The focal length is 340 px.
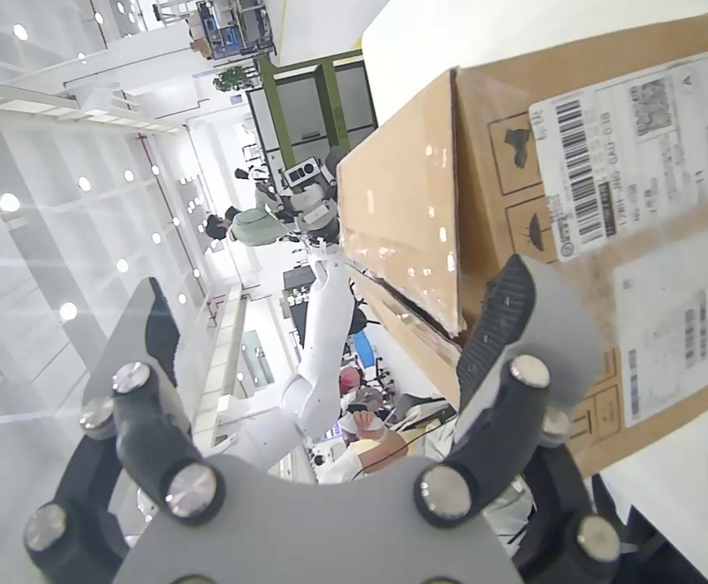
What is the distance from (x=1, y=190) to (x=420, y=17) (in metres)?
5.642

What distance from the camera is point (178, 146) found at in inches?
242.45

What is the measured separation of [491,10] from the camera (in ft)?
0.947

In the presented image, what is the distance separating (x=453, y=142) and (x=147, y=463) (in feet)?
0.478

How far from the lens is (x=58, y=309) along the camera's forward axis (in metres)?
4.227

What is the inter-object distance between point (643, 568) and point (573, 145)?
76.2 cm

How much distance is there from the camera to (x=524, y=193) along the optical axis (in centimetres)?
14.1

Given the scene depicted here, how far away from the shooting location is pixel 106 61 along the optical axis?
4.806 metres

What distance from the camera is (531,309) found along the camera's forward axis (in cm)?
8.4

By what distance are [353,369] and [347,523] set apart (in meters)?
4.115

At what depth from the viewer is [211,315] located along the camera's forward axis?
672.8 centimetres

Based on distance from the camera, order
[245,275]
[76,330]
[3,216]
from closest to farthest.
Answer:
1. [3,216]
2. [76,330]
3. [245,275]

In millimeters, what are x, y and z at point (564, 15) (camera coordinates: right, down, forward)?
(160, -207, 225)

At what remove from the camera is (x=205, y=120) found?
5921mm

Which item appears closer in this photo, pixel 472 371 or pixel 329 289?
pixel 472 371

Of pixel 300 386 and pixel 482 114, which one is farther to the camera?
pixel 300 386

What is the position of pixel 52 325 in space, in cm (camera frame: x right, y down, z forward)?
(-407.2, 48.2, 417.8)

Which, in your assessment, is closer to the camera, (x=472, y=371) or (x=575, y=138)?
(x=472, y=371)

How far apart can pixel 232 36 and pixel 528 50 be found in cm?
655.3

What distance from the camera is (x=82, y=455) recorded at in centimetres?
7.2

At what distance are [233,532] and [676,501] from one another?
16.74 inches

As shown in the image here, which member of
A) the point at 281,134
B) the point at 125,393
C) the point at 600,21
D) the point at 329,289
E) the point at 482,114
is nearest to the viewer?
the point at 125,393

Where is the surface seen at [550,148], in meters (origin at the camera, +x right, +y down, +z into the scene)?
(0.086, -0.063, 0.141)
